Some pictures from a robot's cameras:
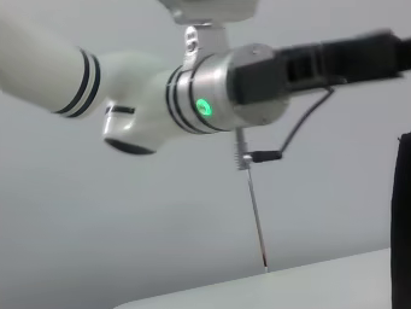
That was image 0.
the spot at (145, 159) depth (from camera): 85.0cm
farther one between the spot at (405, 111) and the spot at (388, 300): the spot at (405, 111)
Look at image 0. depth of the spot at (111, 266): 86.2cm
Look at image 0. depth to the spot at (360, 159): 87.3cm
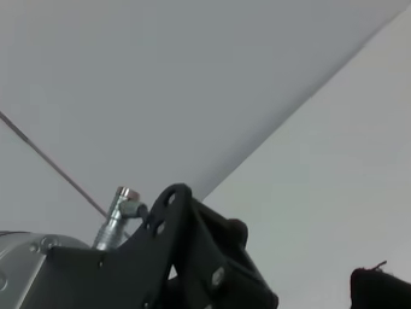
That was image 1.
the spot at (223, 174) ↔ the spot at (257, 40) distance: 14.3cm
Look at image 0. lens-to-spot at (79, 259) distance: 85.8cm
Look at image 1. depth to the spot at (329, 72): 78.2cm
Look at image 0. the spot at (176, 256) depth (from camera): 86.8cm
